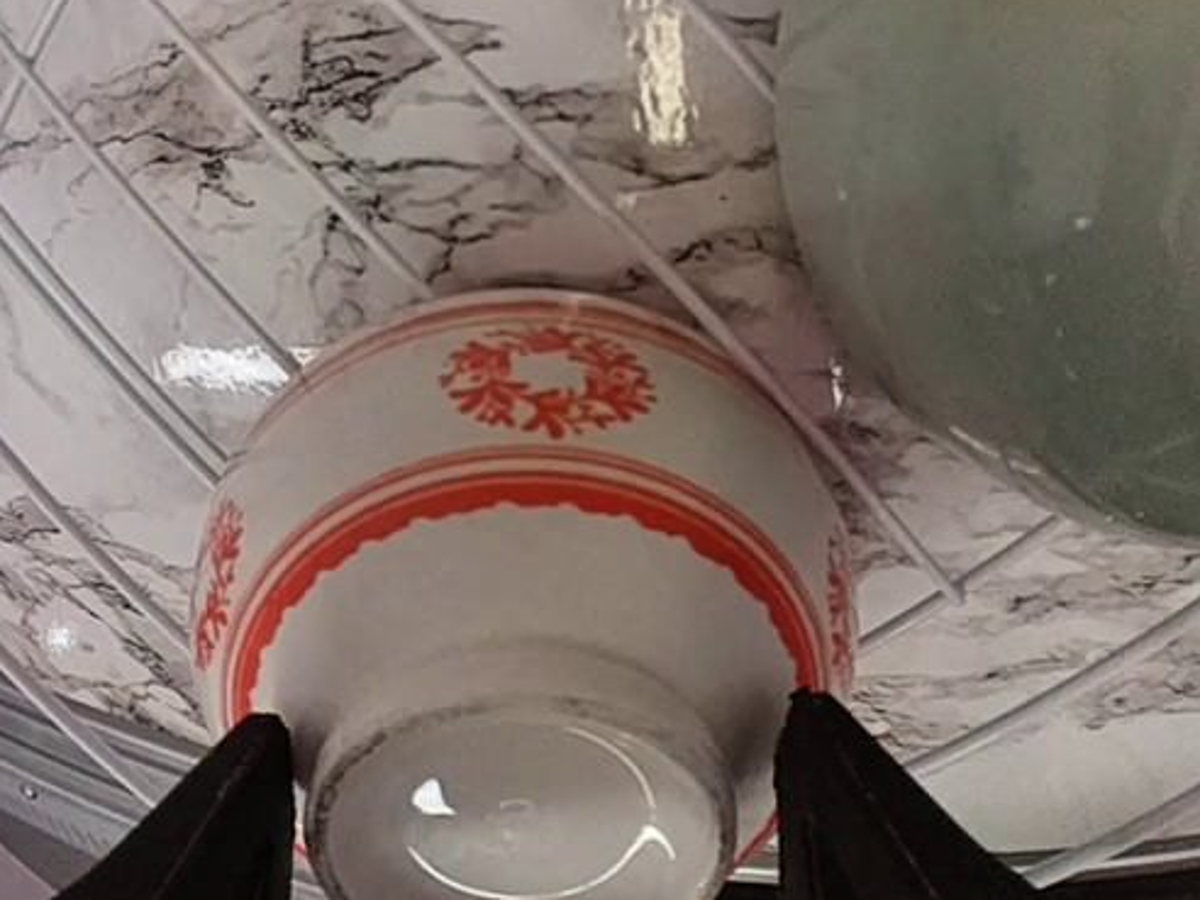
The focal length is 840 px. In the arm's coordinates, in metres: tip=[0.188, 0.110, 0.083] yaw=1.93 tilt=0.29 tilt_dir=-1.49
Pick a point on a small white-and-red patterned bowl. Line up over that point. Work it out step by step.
Small white-and-red patterned bowl: pixel (525, 562)
Spot straight below the gripper: (528, 756)
Error right in the picture ≈ -0.003 m
Error up in the picture ≈ 0.024 m
Picture right, in the arm's axes = (cos(yaw), sin(yaw)) = (cos(1.93), sin(1.93)) = (-0.352, 0.936)
Picture up, in the arm's axes = (-sin(yaw), cos(yaw)) = (-0.936, -0.352)
Move = error right × picture right + error up × picture up = -0.003 × (-0.352, 0.936) + 0.024 × (-0.936, -0.352) = (-0.021, -0.011) m
New position = tip + move = (0.188, 0.110) + (-0.021, -0.011) = (0.167, 0.099) m
Distance to move = √((-0.021)² + (-0.011)²) = 0.024 m
Lined up before moving (within 0.02 m)? 0.024 ≥ 0.02, so no
